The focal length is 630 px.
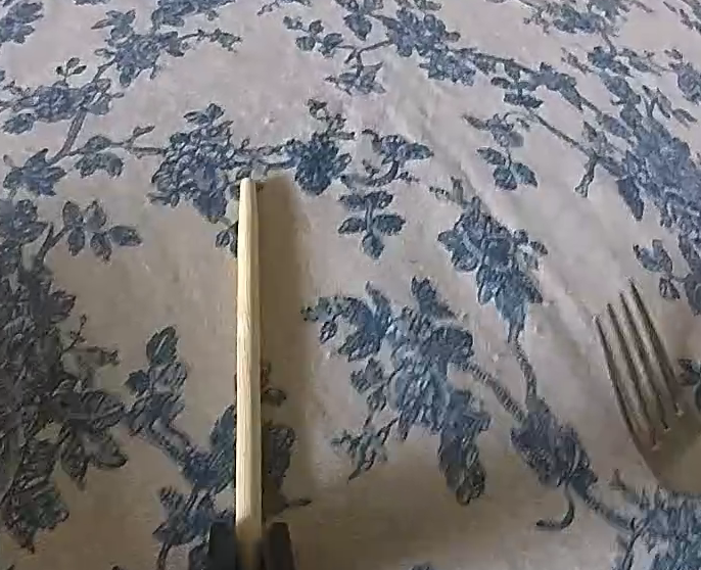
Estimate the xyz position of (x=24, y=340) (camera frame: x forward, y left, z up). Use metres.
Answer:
(0.139, 0.080, -0.012)

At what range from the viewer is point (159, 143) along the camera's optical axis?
0.18 metres

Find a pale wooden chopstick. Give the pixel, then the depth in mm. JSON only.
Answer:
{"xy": [250, 385], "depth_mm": 137}

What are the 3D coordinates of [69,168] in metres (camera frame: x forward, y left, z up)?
(0.173, 0.082, 0.037)

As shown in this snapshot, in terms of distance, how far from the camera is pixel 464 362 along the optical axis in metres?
0.15

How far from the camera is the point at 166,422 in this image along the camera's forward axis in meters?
0.13

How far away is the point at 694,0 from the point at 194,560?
402 millimetres

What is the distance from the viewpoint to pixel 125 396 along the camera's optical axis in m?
0.14

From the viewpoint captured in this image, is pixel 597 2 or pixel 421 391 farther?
pixel 597 2

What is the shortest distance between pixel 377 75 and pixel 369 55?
0.041 feet

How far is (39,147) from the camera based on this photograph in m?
0.18

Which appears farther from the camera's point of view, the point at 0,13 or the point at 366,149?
the point at 0,13

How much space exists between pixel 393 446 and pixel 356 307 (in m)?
0.04

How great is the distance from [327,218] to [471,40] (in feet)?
0.39

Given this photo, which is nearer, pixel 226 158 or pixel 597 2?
pixel 226 158

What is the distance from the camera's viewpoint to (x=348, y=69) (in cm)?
21.3

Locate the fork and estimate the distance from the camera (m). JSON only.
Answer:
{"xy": [639, 369], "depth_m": 0.159}

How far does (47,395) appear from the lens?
0.13 meters

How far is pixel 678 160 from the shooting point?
0.707ft
